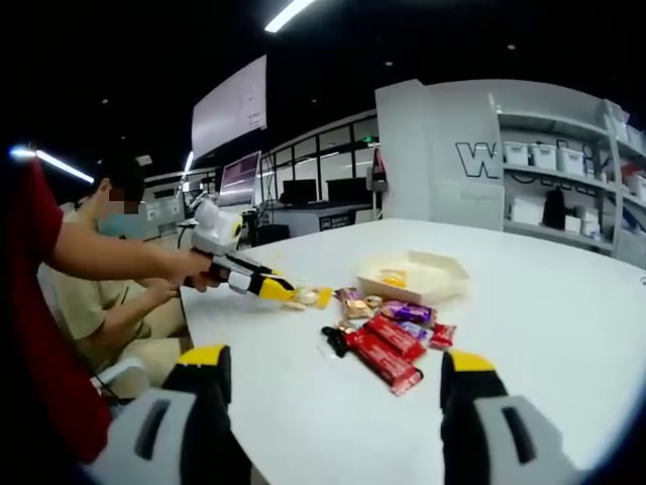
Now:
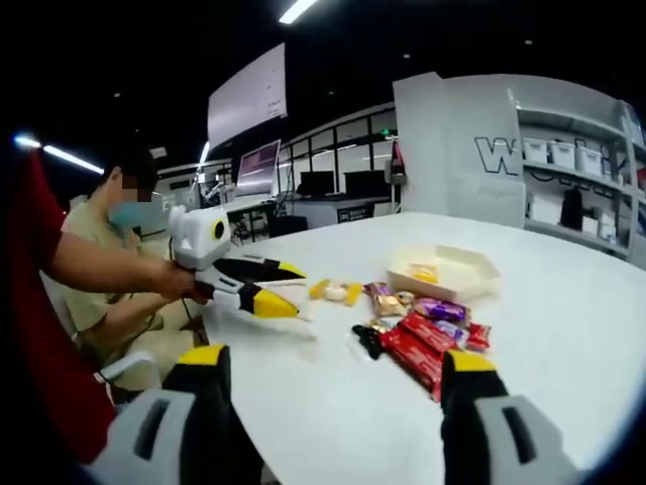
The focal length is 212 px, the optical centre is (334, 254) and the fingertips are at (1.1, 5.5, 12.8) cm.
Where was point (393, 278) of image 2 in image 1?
[363, 283]
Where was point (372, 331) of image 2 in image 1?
[339, 332]
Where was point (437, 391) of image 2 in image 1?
[398, 385]
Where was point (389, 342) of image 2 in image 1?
[353, 341]
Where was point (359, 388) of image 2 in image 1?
[325, 383]
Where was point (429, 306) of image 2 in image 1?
[395, 309]
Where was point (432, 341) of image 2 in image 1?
[394, 340]
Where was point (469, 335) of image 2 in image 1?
[433, 335]
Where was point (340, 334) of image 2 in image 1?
[310, 335]
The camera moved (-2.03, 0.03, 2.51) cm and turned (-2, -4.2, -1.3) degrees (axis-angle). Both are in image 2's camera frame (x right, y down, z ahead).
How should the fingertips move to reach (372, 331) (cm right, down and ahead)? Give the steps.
Match in image 1: (339, 332)
Lens distortion: too large to triangulate
Depth ≈ 22.0 cm
Right of the camera ≈ 4.3 cm
Down from the camera ≈ 8.5 cm
Offset = (right, down, depth) - fingertips = (4.3, 8.5, 22.0) - (1.1, 5.5, 12.8) = (3.2, 3.0, 9.2) cm
Would the fingertips close on that exact spot? no
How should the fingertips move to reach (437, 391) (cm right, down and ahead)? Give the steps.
Match in image 1: (398, 385)
Lens distortion: too large to triangulate
Depth ≈ 13.6 cm
Right of the camera ≈ 8.7 cm
Down from the camera ≈ 11.6 cm
Offset = (right, down, depth) - fingertips = (8.7, 11.6, 13.6) - (1.1, 5.5, 12.8) = (7.6, 6.1, 0.8) cm
Would the fingertips close on that exact spot? no
